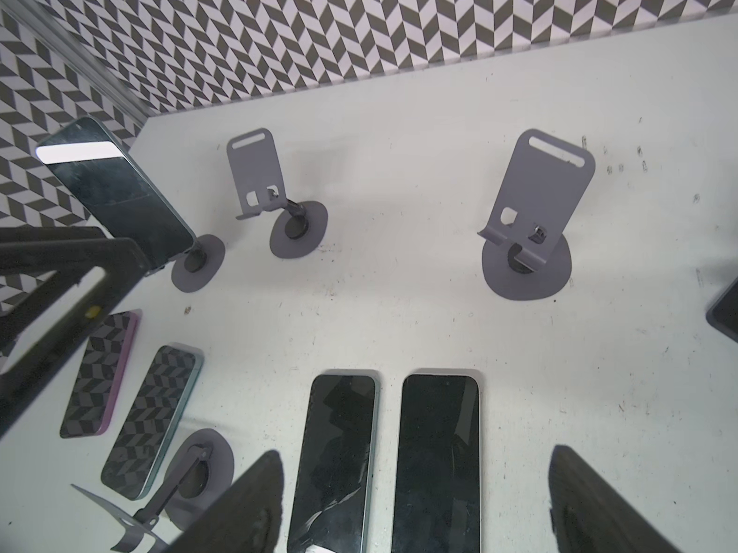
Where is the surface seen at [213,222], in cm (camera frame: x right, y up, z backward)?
(-22.7, 7.2, -50.5)

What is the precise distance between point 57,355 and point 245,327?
269mm

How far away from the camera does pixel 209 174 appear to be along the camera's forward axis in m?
0.565

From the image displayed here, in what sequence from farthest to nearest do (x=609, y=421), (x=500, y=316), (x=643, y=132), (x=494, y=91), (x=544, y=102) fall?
(x=494, y=91) > (x=544, y=102) > (x=643, y=132) > (x=500, y=316) > (x=609, y=421)

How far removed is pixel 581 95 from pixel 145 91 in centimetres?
79.2

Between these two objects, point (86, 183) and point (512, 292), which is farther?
point (86, 183)

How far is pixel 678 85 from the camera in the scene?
31.0 cm

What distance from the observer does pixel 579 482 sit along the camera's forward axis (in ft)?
0.221

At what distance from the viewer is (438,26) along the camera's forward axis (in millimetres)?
450

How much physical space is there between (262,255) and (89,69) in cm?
55.5

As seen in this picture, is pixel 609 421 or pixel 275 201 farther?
pixel 275 201

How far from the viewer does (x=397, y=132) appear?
0.440 m

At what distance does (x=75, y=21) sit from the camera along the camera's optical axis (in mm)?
612

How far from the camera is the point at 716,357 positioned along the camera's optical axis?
203mm

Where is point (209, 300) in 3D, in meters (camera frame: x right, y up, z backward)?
(-0.204, -0.033, -0.438)

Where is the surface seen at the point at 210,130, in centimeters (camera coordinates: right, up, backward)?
(-27.9, 24.5, -62.0)

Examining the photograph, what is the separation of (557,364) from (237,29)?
2.064ft

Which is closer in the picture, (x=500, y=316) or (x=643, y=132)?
(x=500, y=316)

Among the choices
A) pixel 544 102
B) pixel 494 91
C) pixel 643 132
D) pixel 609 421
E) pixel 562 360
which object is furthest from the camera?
pixel 494 91

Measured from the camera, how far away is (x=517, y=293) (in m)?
0.282

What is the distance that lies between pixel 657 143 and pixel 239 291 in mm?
500

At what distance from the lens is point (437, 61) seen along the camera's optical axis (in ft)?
1.597

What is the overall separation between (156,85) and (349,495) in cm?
77.5
